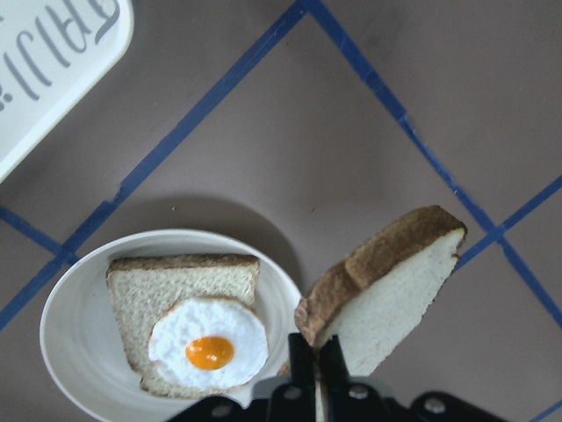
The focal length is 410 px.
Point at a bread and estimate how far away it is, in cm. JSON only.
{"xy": [375, 294], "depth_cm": 15.1}
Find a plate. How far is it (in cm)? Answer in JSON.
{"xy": [84, 360], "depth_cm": 32.2}
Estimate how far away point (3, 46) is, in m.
0.23
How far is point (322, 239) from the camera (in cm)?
31.8
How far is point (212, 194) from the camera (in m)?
0.29
